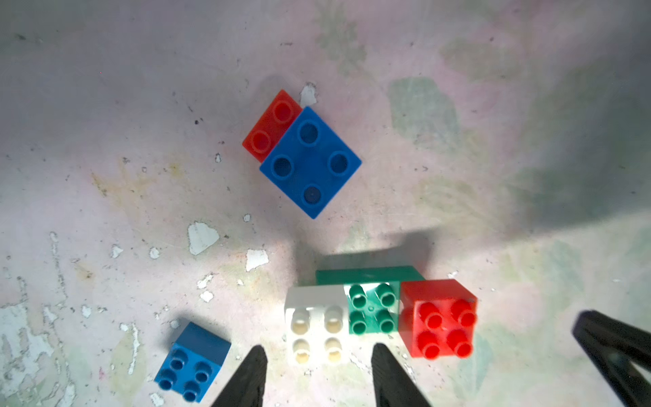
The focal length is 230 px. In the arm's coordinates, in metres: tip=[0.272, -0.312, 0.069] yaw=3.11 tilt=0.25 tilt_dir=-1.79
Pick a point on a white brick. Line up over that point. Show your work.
White brick: pixel (317, 304)
Spot straight below the gripper: (317, 321)
Offset right in the image: about 0.001 m
Offset up in the image: about 0.008 m
Image right, in the arm's axes = (cos(yaw), sin(yaw)) = (cos(3.11), sin(3.11)) = (-1.000, 0.032)
Image up, in the arm's axes = (-sin(yaw), cos(yaw)) = (-0.032, -1.000)
Move = offset right * image right + offset up * image up = 0.001 * (-1.000, 0.032) + 0.008 * (-0.032, -1.000) = (-0.001, -0.008) m
New position = tip + move = (0.272, -0.312) + (-0.001, -0.008) = (0.271, -0.320) m
Length of the move = sqrt((-0.001)^2 + (-0.008)^2) = 0.008 m
Lined up before moving (within 0.02 m)? 0.008 < 0.02, so yes
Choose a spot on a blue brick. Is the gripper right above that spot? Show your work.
Blue brick: pixel (310, 164)
Spot straight below the gripper: (317, 321)
Offset right in the image: about -0.002 m
Offset up in the image: about 0.070 m
Image right, in the arm's axes = (cos(yaw), sin(yaw)) = (cos(3.11), sin(3.11)) = (-1.000, 0.032)
Image up, in the arm's axes = (-sin(yaw), cos(yaw)) = (-0.032, -1.000)
Move = offset right * image right + offset up * image up = -0.002 * (-1.000, 0.032) + 0.070 * (-0.032, -1.000) = (0.000, -0.070) m
New position = tip + move = (0.272, -0.312) + (0.000, -0.070) = (0.272, -0.382) m
Length of the move = sqrt(0.000^2 + (-0.070)^2) = 0.070 m
Lined up (within 0.02 m)? 0.070 >= 0.02, so no
